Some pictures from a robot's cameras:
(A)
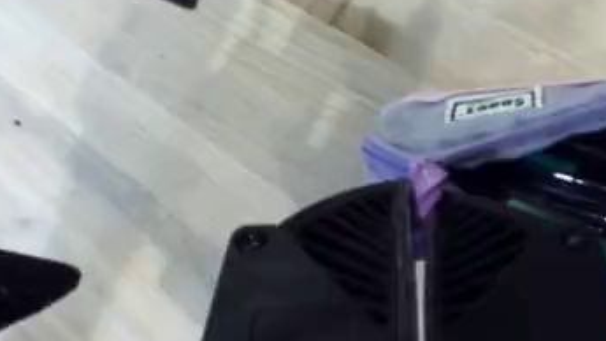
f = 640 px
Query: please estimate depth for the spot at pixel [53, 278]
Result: 220 mm
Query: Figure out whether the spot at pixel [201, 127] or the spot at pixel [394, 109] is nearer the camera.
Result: the spot at pixel [394, 109]
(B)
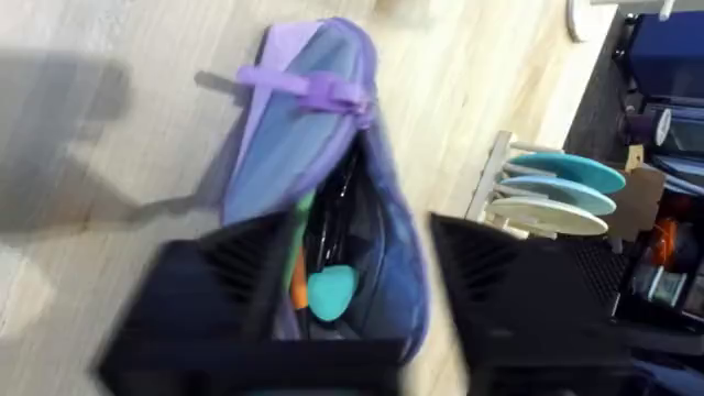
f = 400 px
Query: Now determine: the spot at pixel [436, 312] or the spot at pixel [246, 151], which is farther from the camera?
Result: the spot at pixel [436, 312]
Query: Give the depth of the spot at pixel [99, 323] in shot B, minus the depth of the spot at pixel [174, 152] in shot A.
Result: -166 mm
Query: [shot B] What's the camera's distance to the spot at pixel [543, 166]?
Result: 410 mm
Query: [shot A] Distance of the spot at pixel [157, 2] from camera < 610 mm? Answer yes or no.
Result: yes
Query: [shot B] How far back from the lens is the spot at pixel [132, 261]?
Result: 227 mm
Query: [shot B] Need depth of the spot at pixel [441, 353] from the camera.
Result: 489 mm
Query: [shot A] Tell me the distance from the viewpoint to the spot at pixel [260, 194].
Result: 360 mm
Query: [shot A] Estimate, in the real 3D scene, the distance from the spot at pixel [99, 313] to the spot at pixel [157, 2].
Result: 188 mm
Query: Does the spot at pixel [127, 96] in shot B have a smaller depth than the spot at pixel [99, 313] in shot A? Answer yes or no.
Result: yes
